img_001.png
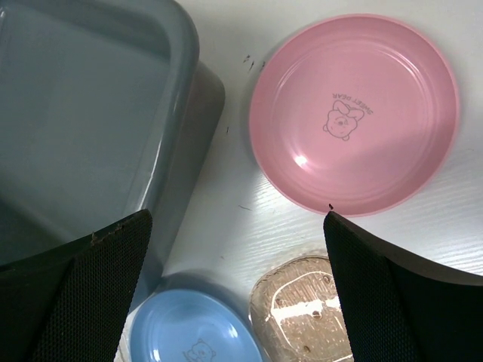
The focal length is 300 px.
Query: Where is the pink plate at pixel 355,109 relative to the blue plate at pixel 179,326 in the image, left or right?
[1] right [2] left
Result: [1]
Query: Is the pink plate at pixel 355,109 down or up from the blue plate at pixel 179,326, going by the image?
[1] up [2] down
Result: [1]
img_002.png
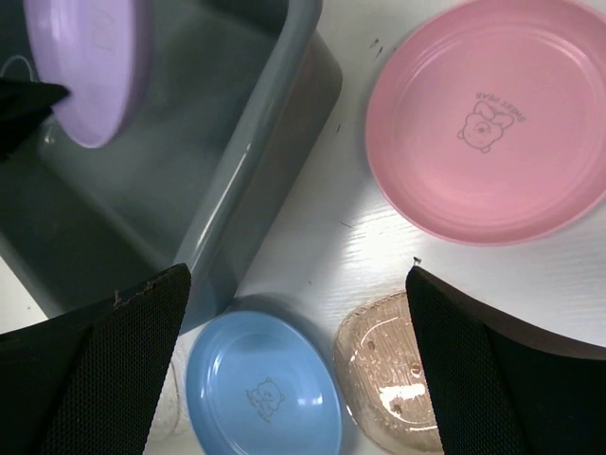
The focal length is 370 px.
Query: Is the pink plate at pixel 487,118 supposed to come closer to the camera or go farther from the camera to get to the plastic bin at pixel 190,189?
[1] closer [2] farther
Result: [2]
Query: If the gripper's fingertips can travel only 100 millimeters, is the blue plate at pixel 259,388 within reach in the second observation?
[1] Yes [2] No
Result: [2]
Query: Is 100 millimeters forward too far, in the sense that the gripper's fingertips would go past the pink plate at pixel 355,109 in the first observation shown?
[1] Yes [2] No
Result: [2]
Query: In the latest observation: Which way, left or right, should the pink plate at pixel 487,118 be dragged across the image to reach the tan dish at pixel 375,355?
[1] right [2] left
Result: [2]
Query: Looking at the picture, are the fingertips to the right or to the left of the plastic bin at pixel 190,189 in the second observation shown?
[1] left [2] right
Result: [2]
